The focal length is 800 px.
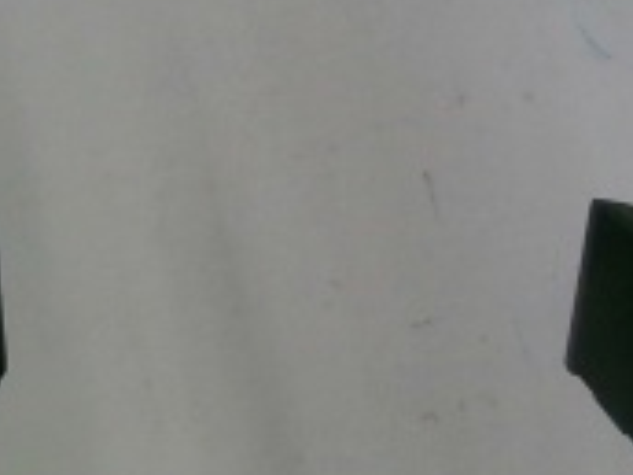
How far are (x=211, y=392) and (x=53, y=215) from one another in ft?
0.230

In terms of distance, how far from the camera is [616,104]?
0.265m

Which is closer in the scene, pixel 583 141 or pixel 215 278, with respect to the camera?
pixel 215 278

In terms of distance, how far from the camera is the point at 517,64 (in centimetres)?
26.1

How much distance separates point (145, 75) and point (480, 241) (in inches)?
4.49

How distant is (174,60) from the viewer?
0.799 feet

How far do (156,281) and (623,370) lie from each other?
0.159 metres

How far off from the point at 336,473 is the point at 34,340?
9.5cm

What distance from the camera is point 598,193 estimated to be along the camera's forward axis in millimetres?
260

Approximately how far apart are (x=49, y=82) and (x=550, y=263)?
0.532 ft

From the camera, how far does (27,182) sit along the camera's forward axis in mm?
231

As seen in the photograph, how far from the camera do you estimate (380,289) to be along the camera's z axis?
9.62 inches

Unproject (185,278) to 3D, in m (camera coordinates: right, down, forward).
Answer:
(-0.039, 0.012, 0.235)

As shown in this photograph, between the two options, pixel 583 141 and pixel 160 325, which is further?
pixel 583 141

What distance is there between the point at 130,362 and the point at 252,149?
0.073 metres

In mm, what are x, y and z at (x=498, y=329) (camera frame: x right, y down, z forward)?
(53, 27, 249)

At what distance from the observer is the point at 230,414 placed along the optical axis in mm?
232

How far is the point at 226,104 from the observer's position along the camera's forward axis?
244 millimetres

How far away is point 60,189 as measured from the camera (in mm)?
233

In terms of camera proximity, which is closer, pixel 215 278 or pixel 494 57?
pixel 215 278

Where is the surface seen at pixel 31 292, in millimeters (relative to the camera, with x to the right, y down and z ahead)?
(-84, 16, 227)
